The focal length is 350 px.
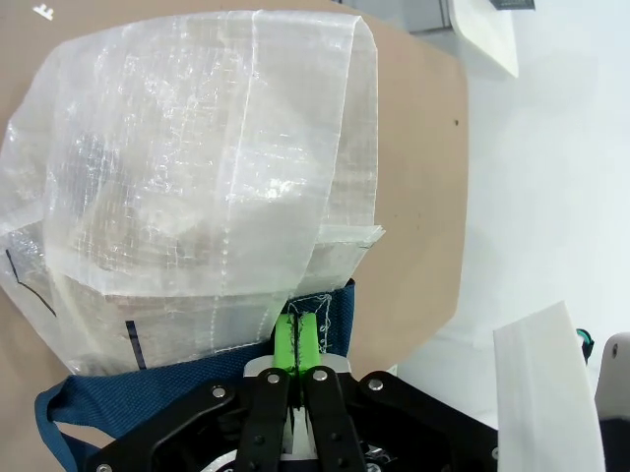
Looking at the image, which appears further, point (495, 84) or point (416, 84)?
point (495, 84)

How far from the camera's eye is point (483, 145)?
1187mm

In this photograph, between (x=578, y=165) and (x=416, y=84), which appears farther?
(x=578, y=165)

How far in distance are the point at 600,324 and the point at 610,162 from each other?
0.575m

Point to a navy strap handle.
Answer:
[126, 394]

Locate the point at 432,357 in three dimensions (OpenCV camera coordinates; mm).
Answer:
(492, 465, 1484)

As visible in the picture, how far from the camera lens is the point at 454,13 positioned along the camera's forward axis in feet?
2.084

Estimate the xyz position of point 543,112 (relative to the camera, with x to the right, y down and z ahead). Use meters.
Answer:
(0.777, -0.493, 1.010)

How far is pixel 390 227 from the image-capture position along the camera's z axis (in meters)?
0.540

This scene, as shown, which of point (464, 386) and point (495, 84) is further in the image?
point (464, 386)

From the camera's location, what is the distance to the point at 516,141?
110.2 cm

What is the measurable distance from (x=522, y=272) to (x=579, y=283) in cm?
22.7

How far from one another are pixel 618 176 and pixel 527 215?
38.2 centimetres

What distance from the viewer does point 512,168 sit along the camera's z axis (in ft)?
3.717

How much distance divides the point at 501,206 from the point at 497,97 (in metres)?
0.404

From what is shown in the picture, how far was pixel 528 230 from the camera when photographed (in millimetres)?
1138

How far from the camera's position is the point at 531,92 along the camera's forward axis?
3.351 feet

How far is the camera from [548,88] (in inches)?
38.37
